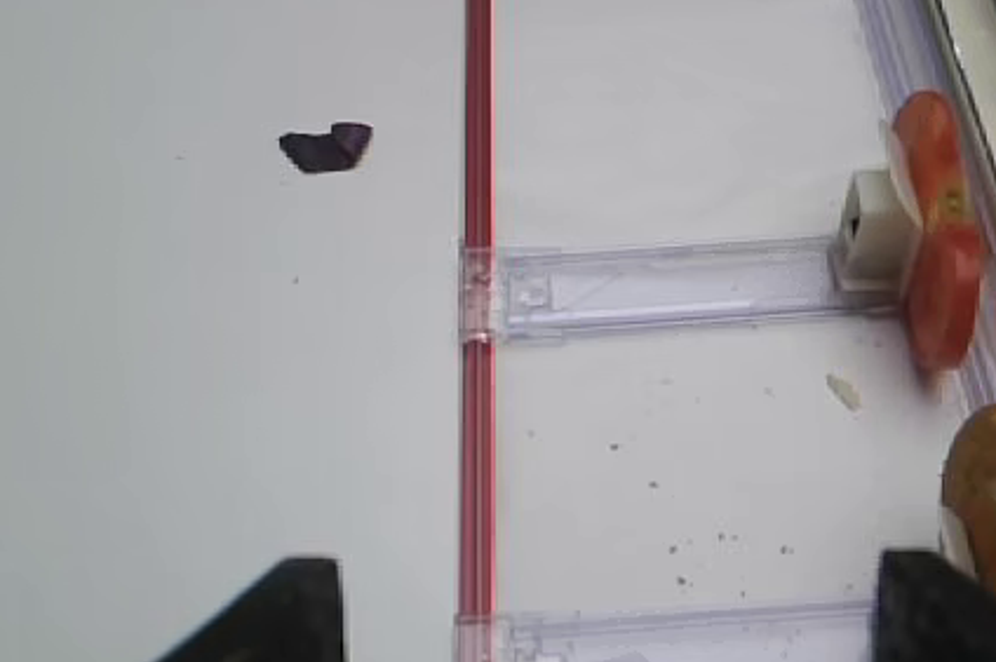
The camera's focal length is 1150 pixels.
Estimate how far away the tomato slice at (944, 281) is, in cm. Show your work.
True span: about 4.7 cm
Endpoints: (931, 372), (953, 224)
Span in pixels = sqrt((953 - 931)^2 + (372 - 224)^2) = 150 px
Distance from the camera = focal length * true span / span in pixels = 1150 * 4.7 / 150 = 36.0 cm
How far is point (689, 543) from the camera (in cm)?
35.5
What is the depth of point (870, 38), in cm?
47.7
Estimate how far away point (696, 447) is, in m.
0.37
